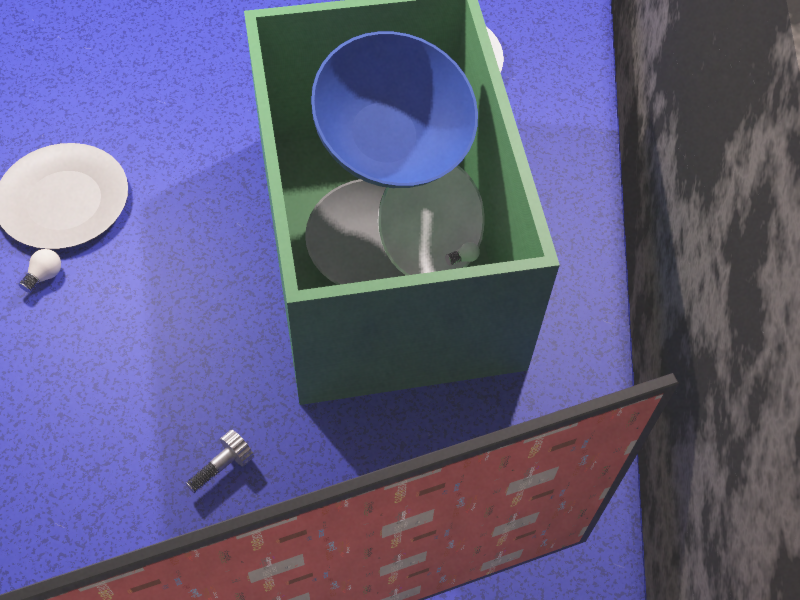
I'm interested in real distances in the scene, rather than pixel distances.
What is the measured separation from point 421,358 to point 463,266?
0.144 m

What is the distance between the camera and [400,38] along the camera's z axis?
3.674 feet

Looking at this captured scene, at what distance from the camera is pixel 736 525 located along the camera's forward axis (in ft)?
2.920

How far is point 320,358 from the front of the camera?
41.70 inches

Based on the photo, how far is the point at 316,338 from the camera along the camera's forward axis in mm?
1022

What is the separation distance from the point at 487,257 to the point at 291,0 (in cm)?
50.2

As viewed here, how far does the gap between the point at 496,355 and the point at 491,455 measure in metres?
0.490

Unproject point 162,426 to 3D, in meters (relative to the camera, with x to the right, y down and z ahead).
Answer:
(-0.257, 0.137, 1.125)

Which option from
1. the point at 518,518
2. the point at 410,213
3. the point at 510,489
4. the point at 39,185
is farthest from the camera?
the point at 39,185

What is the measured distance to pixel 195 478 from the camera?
3.511 feet

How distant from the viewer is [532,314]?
3.481 feet

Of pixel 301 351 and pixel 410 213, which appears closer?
pixel 301 351

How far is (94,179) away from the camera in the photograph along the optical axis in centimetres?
128.7

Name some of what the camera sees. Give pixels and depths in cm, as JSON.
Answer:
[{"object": "bolt", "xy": [222, 460], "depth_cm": 107.9}, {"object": "bulb", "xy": [40, 269], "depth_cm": 119.0}]

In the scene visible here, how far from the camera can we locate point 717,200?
1.013m

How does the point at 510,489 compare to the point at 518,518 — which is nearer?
the point at 510,489

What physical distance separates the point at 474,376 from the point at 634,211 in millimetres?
381

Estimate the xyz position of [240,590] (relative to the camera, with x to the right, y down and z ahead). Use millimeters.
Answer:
(-106, 193, 690)
